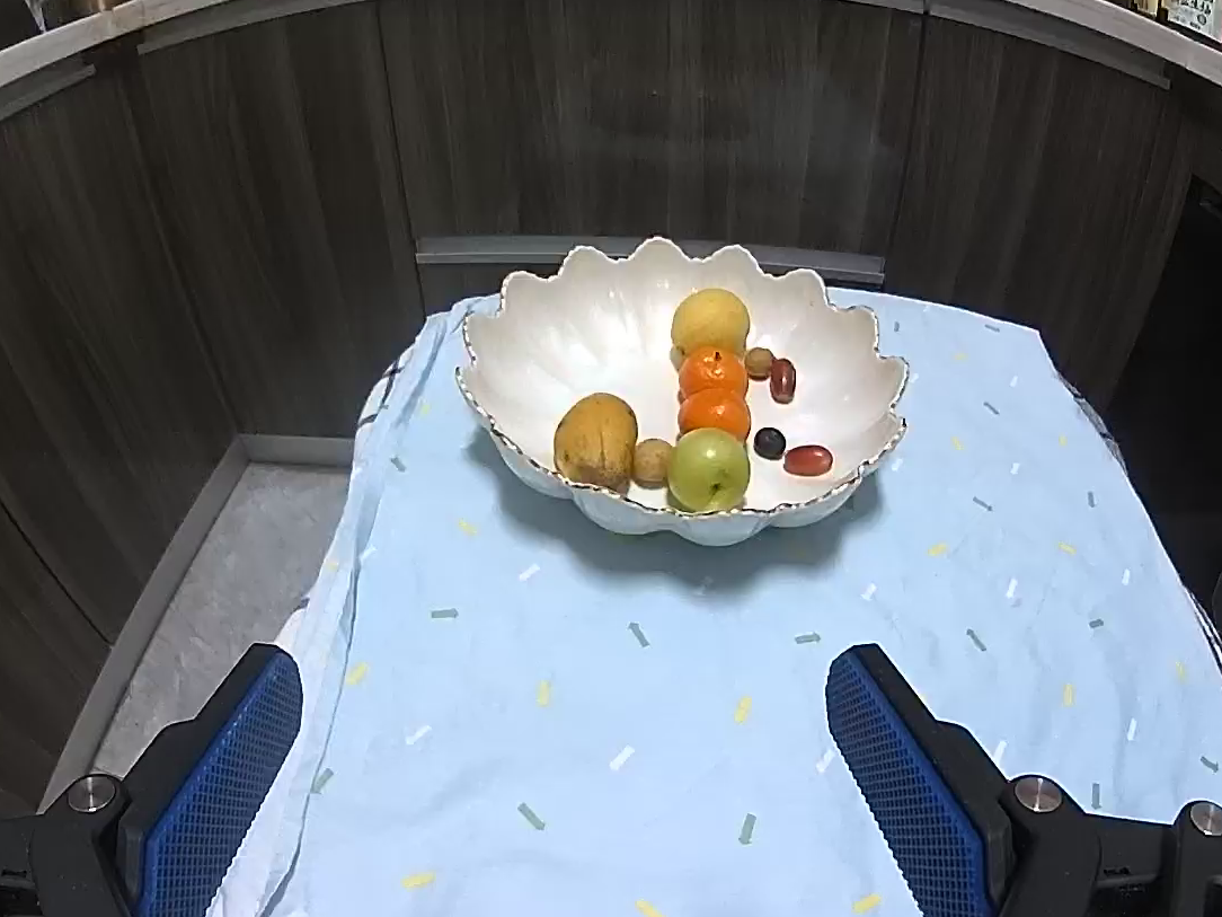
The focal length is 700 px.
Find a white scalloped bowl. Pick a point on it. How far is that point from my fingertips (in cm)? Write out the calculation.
Where the fingertips would meet: at (563, 640), depth ≈ 13.1 cm
White scalloped bowl: at (581, 331), depth ≈ 51.1 cm
Forward = object depth - fingertip depth = 51.1 - 13.1 = 38.0 cm
Right of the fingertips ≈ 1.3 cm
Down from the fingertips ≈ -13.0 cm
Distance = √(forward² + right² + down²) = √(38.0² + 1.3² + (-13.0)²) = 40.2 cm
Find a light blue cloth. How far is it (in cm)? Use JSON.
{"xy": [561, 880], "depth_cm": 25.4}
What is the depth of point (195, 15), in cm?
62.1
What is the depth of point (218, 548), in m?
1.034
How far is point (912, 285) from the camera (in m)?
0.771
